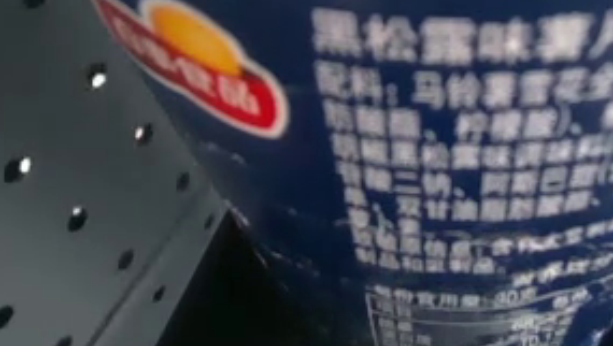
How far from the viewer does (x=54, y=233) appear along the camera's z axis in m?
0.148

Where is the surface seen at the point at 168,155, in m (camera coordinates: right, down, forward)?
(-0.032, -0.004, 0.170)

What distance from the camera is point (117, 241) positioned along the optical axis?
16.7 cm

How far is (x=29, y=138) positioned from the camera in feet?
0.429

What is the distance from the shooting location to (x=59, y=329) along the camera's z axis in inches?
6.37

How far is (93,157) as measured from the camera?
5.81 inches

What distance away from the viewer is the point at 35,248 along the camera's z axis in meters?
0.145

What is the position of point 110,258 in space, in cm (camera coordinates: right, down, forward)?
(-4.4, 2.0, 16.7)

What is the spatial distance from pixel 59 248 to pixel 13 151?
0.029m

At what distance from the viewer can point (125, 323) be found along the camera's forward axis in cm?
18.4

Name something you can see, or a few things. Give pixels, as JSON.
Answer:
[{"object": "can", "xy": [450, 140]}]

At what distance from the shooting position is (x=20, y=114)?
0.127 meters
